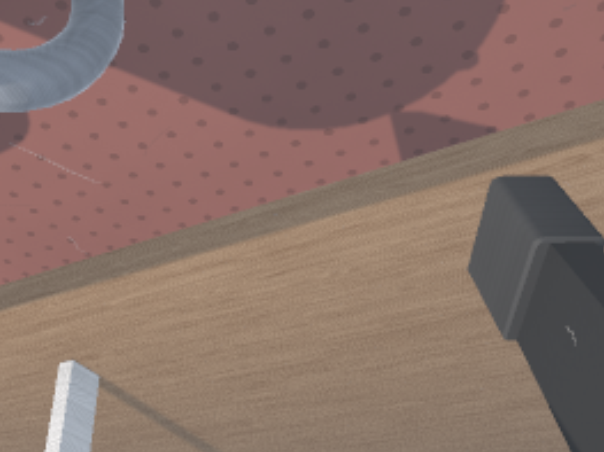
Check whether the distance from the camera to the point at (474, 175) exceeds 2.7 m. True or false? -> False
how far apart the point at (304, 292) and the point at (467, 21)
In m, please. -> 1.40
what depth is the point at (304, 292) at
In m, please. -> 1.56
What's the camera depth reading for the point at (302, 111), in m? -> 0.20
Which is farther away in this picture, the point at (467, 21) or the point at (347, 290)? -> point at (347, 290)
